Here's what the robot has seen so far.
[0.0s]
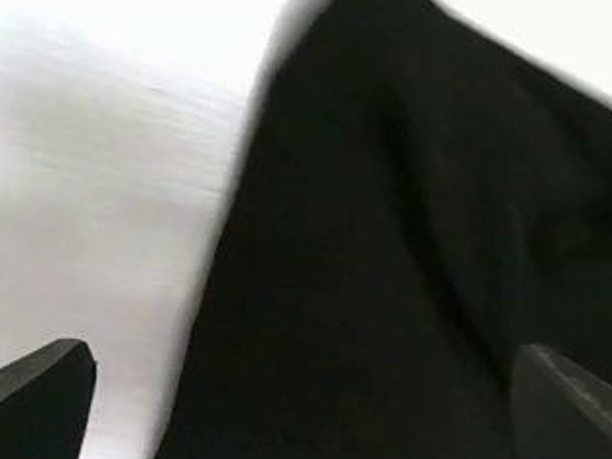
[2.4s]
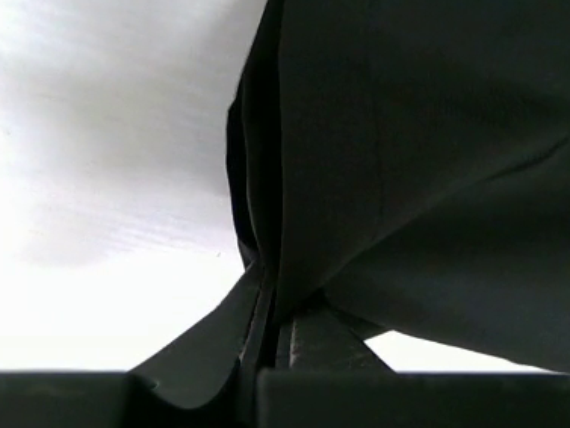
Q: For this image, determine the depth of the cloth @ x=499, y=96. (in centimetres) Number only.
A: 16.0
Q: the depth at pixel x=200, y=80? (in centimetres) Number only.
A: 16.0
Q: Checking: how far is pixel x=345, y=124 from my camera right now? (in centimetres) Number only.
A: 16.1
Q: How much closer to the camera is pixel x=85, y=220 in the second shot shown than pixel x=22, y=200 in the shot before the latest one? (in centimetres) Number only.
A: 4.8
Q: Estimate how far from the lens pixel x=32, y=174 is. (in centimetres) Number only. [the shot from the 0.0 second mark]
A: 24.0
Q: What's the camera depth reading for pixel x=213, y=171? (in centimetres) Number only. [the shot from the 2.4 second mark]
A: 18.3
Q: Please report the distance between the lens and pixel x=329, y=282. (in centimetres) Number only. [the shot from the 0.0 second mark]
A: 27.2
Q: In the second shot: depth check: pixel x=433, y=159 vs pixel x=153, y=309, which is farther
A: pixel x=153, y=309
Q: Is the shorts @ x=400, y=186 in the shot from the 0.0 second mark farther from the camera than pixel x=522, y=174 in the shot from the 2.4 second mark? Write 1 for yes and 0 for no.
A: 1
